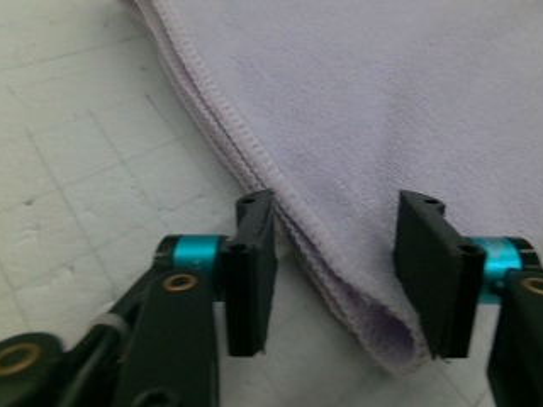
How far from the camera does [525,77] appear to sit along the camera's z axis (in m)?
0.171

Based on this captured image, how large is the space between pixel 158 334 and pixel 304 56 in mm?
124

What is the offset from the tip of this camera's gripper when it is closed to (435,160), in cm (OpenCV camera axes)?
(4.0, -2.2, 1.6)

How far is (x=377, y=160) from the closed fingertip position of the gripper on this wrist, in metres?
0.028

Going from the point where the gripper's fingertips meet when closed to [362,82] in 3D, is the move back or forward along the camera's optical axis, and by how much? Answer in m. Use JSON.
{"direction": "forward", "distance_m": 0.034}

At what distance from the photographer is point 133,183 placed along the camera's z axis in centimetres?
11.6

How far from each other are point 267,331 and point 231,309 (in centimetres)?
2.6

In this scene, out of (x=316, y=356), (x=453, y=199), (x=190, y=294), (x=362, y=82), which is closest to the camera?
(x=190, y=294)

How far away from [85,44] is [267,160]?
0.324 feet

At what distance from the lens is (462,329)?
0.069m

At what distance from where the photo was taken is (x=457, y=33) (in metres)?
0.175

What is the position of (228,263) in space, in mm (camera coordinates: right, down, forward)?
(-8, 11, 70)

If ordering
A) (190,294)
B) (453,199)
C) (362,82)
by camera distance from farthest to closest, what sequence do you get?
1. (362,82)
2. (453,199)
3. (190,294)

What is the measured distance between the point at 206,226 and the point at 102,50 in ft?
0.288

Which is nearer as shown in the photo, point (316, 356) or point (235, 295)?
point (235, 295)

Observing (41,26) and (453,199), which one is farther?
(41,26)

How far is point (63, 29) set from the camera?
150 mm

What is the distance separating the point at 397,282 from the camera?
92 millimetres

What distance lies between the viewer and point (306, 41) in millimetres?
153

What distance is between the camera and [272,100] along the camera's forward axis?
129 millimetres

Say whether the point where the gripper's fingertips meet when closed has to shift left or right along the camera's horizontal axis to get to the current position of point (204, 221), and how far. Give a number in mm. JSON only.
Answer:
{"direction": "left", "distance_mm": 39}

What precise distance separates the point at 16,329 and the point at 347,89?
12.7 cm

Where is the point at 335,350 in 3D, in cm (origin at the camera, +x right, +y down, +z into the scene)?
(1.7, 3.9, 9.8)

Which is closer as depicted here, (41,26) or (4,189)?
(4,189)

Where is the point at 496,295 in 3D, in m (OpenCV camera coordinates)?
(0.046, 0.019, 0.072)

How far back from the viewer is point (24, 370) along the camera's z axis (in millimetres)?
54

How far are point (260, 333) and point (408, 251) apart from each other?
0.132 ft
